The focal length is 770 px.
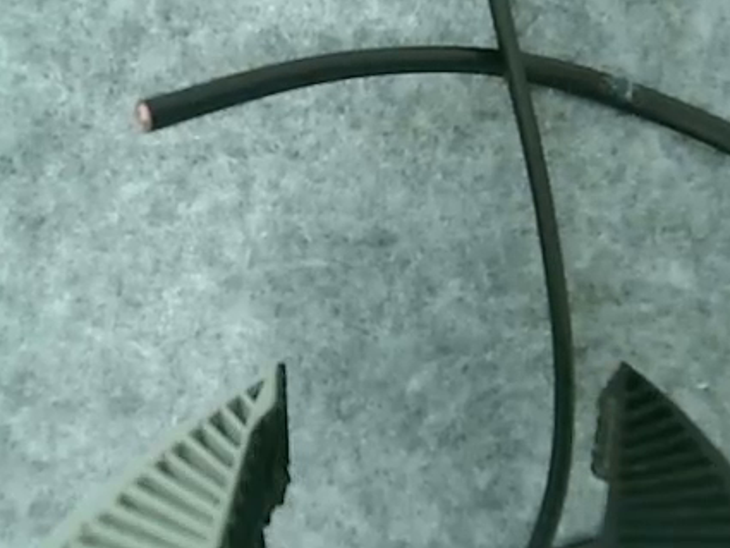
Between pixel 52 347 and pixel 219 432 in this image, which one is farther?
pixel 52 347

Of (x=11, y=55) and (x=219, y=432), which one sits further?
(x=11, y=55)

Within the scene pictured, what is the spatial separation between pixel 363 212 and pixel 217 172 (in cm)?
2.7

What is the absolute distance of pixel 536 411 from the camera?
14.7 centimetres

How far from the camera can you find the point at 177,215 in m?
0.14

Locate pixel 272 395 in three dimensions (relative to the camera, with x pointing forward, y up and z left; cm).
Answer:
(11.4, -1.8, 1.4)

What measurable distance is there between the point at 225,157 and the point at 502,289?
56mm

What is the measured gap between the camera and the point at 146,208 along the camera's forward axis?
0.441 ft

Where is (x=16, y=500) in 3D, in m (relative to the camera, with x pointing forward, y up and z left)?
(0.136, -0.039, 0.060)

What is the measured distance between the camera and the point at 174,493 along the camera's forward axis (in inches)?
3.75

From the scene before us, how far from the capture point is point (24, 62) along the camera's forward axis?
13.0cm

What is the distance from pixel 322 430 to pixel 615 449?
0.06 m

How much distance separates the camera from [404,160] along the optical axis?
13.9 centimetres

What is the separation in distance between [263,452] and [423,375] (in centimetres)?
4.5

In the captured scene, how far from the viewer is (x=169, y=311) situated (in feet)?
0.45

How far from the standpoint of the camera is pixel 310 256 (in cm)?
13.9

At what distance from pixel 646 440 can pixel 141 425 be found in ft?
0.28

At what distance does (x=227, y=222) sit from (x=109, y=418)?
0.131 ft

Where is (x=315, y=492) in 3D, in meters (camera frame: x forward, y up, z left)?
(0.143, -0.040, 0.009)

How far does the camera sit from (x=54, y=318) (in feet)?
0.44

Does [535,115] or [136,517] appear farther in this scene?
[535,115]
